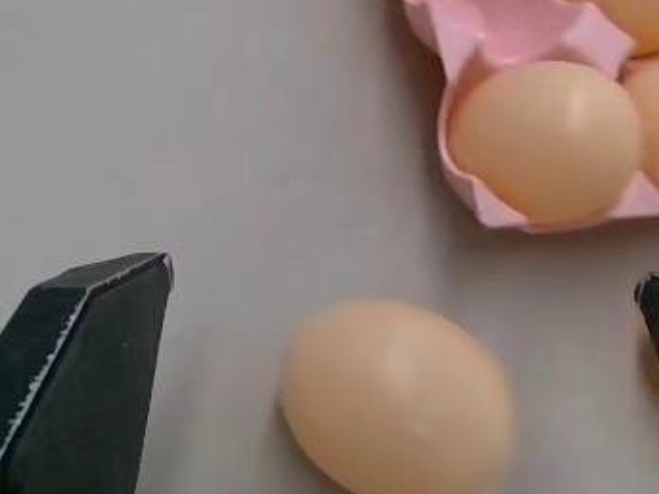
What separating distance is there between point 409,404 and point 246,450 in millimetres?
36

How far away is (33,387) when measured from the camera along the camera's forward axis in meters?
0.063

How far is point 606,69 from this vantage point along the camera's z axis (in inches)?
7.65

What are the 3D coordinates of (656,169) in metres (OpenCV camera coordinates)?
(0.081, -0.019, 0.184)

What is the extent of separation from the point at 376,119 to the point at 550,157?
0.055 m

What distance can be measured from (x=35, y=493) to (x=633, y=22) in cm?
19.3

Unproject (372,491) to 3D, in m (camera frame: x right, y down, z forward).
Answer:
(0.008, 0.043, 0.132)

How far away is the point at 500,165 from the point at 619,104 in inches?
1.30

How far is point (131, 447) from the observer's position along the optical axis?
3.38 inches

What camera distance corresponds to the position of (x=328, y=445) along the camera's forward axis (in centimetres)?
13.4

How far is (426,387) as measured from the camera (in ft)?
0.447

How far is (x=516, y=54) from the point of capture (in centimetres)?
20.0

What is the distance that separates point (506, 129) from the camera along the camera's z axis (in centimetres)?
17.3

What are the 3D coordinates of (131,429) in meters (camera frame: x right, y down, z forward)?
(-0.022, 0.021, 0.086)

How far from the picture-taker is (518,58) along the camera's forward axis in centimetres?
19.8

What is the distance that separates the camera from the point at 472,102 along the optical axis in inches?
7.11
